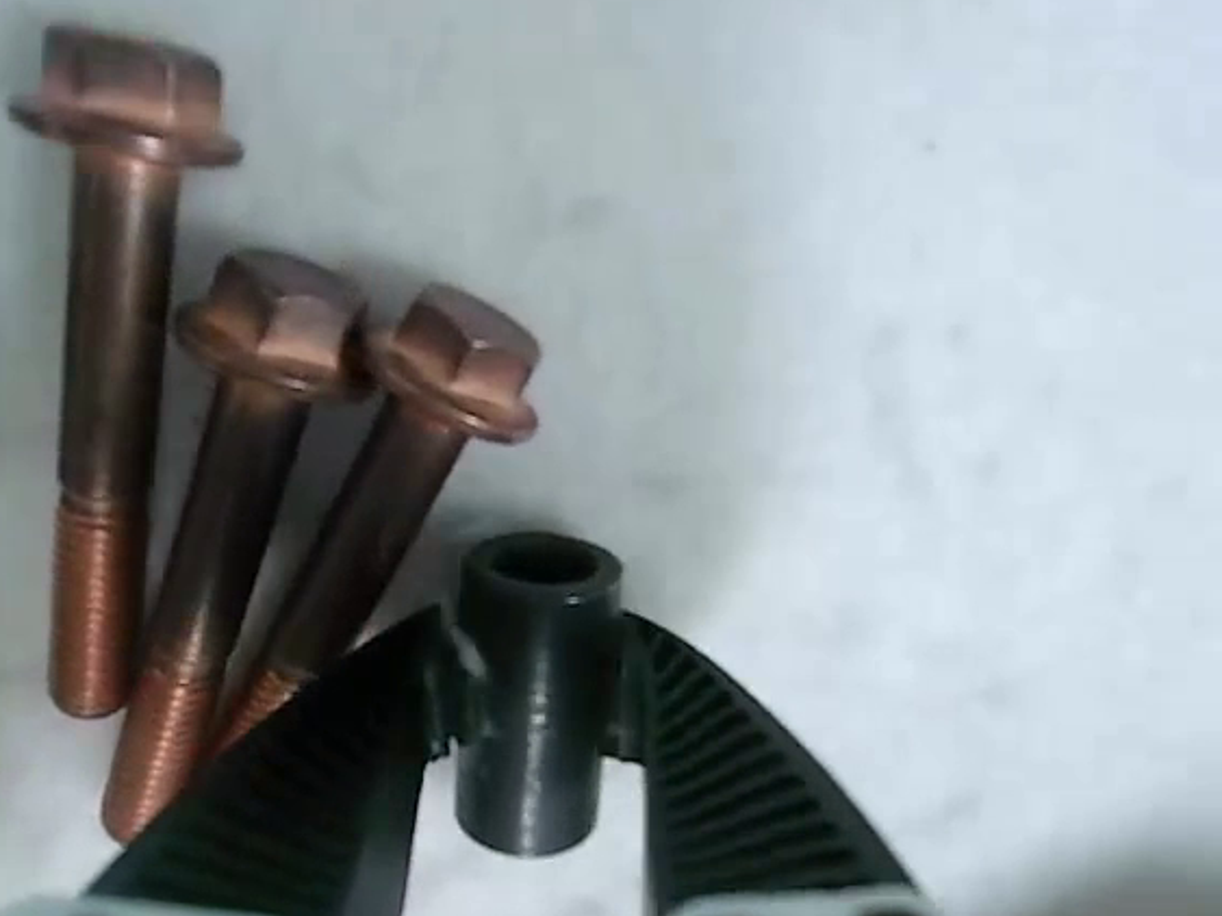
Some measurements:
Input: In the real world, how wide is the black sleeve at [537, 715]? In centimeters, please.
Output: Best guess: 1.8 centimeters.
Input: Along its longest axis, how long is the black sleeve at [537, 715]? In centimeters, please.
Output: 4.0 centimeters or so.
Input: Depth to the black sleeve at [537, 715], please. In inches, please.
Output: Looks like 4.5 inches.
